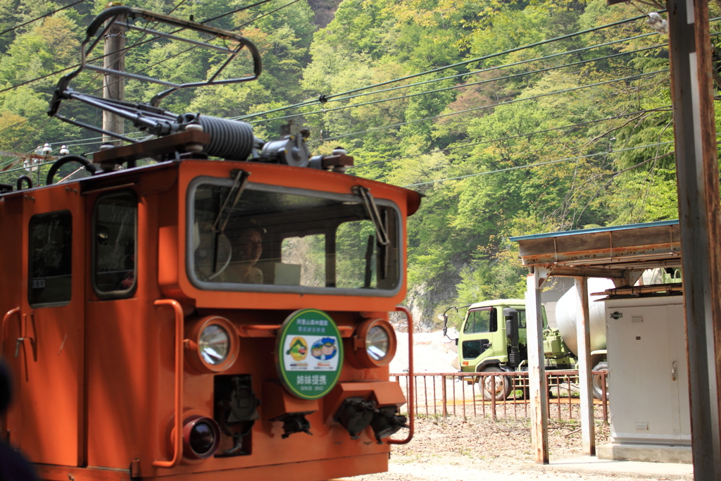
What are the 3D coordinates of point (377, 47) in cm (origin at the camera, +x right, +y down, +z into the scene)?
(172, -1924, 7725)

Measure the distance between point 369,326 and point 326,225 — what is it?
0.74 meters

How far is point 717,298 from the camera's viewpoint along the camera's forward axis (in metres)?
6.14

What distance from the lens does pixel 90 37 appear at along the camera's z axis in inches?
202

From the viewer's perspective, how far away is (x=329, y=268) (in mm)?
5184

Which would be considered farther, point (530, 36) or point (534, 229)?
point (530, 36)

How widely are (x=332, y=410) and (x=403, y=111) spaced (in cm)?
6312

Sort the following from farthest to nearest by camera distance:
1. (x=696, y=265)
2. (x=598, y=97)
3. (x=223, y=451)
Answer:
(x=598, y=97), (x=696, y=265), (x=223, y=451)

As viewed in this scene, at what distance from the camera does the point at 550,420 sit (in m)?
15.3

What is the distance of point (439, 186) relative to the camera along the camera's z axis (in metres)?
56.4

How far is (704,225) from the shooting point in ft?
20.5

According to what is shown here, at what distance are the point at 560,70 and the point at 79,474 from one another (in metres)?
54.2

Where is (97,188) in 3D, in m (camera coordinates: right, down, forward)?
(-1.58, -0.31, 4.67)

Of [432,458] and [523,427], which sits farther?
[523,427]

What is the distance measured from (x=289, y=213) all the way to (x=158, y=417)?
5.01 ft

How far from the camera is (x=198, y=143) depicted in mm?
4508

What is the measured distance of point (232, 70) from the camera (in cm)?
6412

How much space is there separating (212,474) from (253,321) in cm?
90

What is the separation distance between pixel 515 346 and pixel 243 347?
56.3 ft

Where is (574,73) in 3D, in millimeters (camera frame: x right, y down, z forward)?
(14627, -11422, 53031)

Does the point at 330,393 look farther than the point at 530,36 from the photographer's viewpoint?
No

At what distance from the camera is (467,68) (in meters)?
67.1

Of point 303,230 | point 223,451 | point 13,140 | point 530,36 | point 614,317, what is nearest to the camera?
point 223,451
